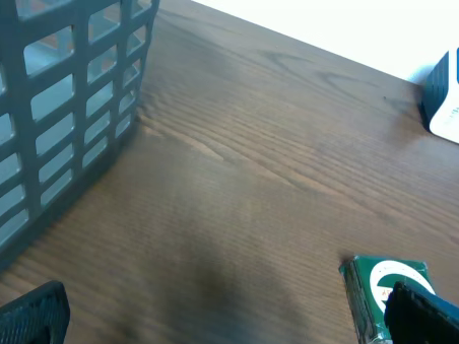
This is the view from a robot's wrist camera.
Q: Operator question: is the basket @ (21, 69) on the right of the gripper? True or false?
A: False
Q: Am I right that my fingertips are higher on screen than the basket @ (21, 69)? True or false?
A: False.
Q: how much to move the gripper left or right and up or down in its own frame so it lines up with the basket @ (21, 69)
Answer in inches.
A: The alignment correction needed for the basket @ (21, 69) in the gripper's own frame is 2.9 in to the left and 2.2 in up.
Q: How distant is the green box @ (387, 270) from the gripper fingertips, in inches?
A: I estimate 7.9 in.
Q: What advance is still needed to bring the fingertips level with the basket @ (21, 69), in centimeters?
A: Still 5.4 cm.
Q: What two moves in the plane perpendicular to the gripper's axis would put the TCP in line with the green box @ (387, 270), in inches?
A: It's 4.8 in to the right and 3.8 in down.
